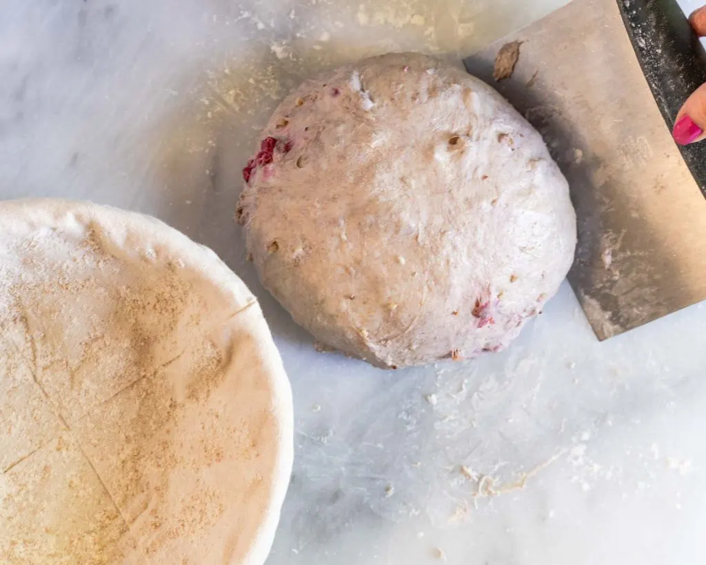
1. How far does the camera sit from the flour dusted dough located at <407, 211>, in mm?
439 mm.
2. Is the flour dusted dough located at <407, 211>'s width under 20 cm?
Yes.
